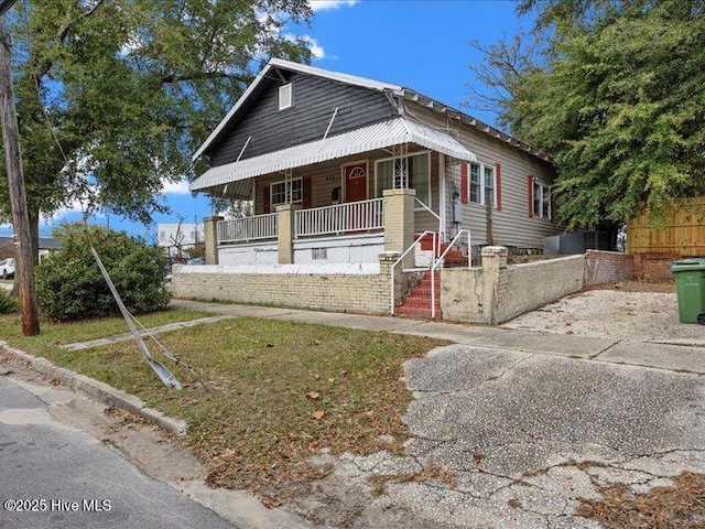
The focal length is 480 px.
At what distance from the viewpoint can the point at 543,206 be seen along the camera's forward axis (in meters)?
19.4

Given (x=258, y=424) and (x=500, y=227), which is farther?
(x=500, y=227)

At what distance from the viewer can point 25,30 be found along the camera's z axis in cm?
1545

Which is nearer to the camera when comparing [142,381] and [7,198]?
[142,381]

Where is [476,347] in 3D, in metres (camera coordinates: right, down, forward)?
(1.79, 1.20, 6.94)

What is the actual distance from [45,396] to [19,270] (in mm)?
4703

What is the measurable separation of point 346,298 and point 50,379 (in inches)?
251

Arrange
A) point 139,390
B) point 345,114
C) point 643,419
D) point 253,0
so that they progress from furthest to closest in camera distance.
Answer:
point 253,0 > point 345,114 > point 139,390 > point 643,419

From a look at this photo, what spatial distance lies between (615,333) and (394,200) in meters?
5.66

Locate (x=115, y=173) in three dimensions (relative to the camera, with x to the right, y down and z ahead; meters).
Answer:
(-8.23, -3.15, 16.62)

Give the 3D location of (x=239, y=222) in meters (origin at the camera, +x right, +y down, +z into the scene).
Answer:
(-3.98, -1.49, 16.91)

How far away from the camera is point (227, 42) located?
2016 cm

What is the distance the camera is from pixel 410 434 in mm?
4262

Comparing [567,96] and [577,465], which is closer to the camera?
[577,465]

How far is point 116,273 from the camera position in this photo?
11.8 metres

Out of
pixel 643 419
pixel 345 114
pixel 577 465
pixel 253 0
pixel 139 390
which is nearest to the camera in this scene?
pixel 577 465

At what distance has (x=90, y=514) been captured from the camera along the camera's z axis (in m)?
3.18

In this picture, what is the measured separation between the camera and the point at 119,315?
12258mm

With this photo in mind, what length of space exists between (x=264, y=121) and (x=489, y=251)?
429 inches

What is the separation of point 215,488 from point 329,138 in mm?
11886

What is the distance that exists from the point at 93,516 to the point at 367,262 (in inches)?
363

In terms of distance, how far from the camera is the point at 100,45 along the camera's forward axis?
54.7 ft

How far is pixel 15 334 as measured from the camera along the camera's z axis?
10055mm
